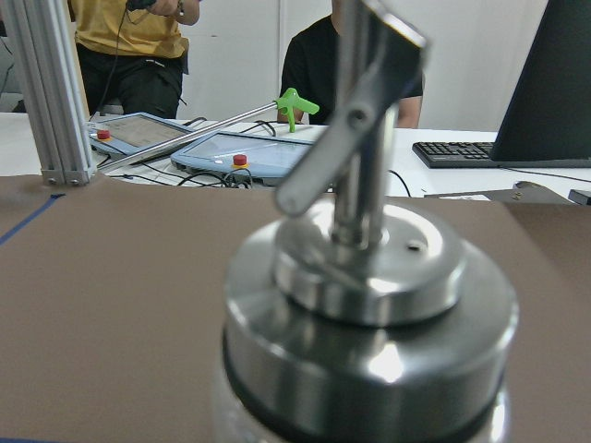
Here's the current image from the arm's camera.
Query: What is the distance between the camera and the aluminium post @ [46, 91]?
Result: 53.7 centimeters
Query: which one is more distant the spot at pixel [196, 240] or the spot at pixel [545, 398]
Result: the spot at pixel [196, 240]
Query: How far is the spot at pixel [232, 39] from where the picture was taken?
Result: 230.2 centimeters
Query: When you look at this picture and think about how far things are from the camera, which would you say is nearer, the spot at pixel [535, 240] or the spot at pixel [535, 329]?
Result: the spot at pixel [535, 329]
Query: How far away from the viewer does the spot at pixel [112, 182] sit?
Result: 61.1 centimeters
